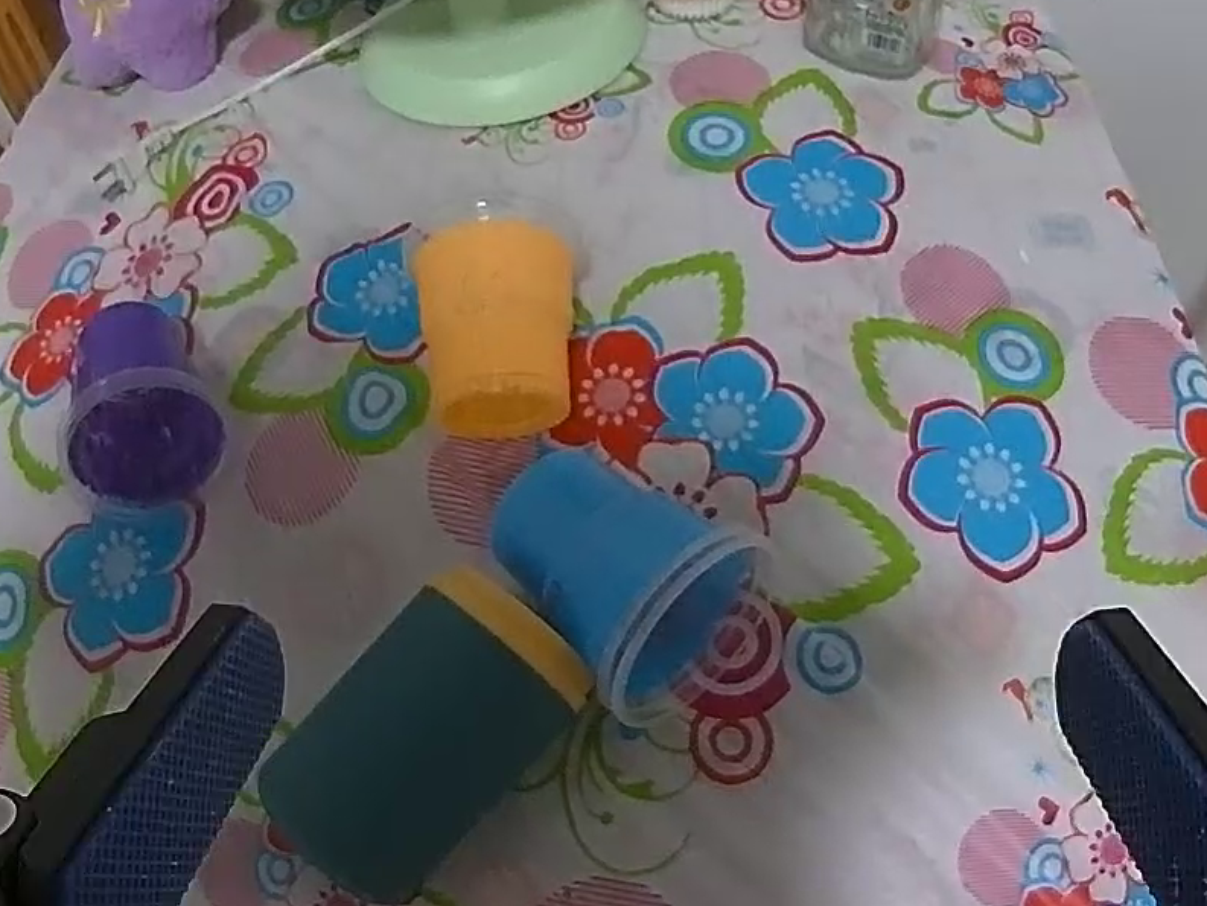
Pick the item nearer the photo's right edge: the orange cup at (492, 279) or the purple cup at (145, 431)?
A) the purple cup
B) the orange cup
B
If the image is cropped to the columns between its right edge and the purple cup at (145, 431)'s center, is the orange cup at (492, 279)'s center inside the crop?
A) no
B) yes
B
